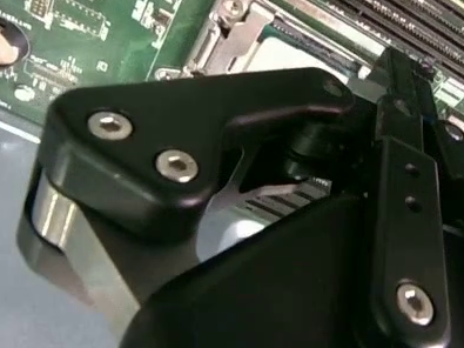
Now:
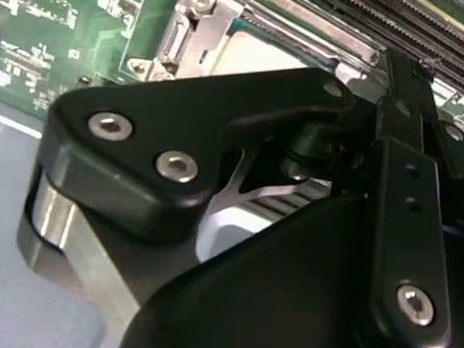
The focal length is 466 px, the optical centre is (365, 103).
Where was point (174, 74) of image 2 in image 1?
hidden
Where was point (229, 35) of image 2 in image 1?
[259, 42]
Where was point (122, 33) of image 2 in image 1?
[153, 44]
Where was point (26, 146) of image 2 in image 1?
hidden
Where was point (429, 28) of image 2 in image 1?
[445, 30]
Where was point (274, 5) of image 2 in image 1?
[301, 12]
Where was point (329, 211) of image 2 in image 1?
on the gripper
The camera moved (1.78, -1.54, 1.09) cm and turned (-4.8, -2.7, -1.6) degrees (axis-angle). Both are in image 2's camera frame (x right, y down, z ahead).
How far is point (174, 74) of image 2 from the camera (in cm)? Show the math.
In image 1: hidden, so can't triangulate
Depth ≈ 18.7 cm
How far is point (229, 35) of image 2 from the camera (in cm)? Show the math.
In image 1: (259, 42)
Lens distortion: small
With the camera's turn undone = (259, 42) rotated by (4.8, 2.7, 1.6) degrees = (283, 0)
Shift in x = 283 - 229 = 54 px
Pixels from centre = 283 - 365 = -82 px
Depth = (focal length * move right - pixels from centre * move ahead) / shift = (466 * 1.78 - (-82) * 1.09) / 54 = (829.48 - (-89.38)) / 54 = 918.86 / 54 = 17.0 cm
